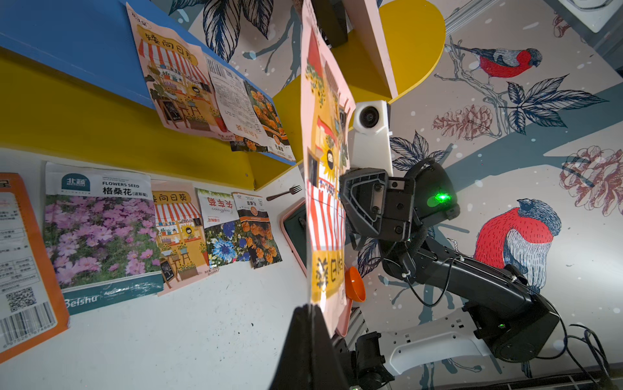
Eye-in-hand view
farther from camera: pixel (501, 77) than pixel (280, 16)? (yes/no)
yes
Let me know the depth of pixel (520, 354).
13.8 inches
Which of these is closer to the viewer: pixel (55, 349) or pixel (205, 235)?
pixel (55, 349)
